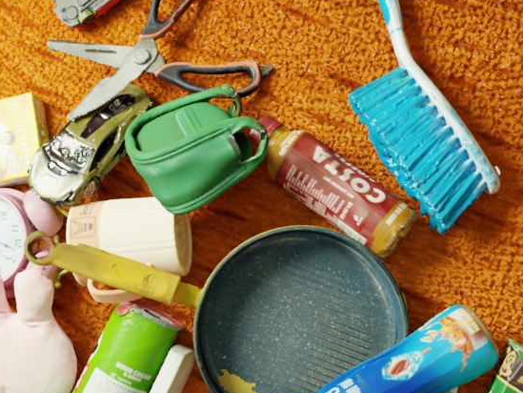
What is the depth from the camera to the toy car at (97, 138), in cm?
87.0
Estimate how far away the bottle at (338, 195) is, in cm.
82.9
